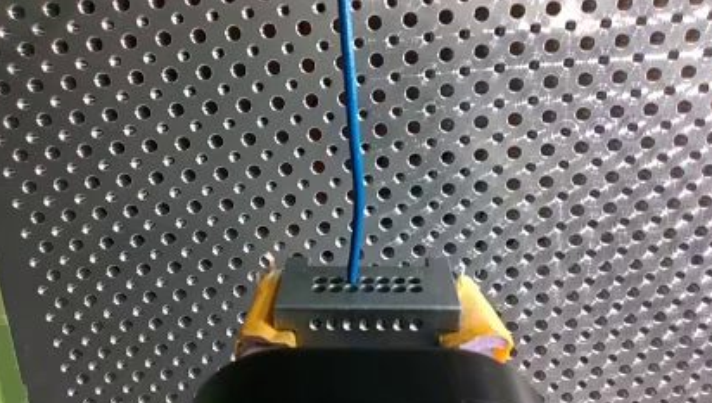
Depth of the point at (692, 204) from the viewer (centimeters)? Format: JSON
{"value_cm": 32.7}

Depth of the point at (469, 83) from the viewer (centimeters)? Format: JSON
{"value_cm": 30.8}

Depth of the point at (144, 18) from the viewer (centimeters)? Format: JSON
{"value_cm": 29.9}

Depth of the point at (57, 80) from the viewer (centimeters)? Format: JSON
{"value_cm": 30.9}

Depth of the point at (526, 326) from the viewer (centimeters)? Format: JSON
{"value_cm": 35.2}

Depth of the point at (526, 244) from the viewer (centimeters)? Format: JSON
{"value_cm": 33.5}

